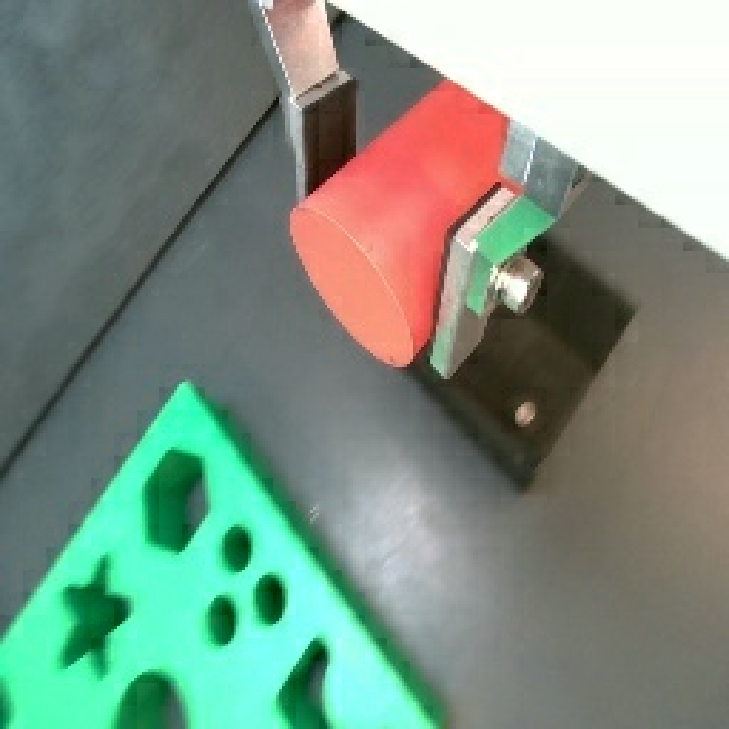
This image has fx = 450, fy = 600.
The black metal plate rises 6.8 cm from the table.
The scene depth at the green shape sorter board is 27.1 cm.
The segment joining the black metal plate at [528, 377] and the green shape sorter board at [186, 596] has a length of 24.1 cm.
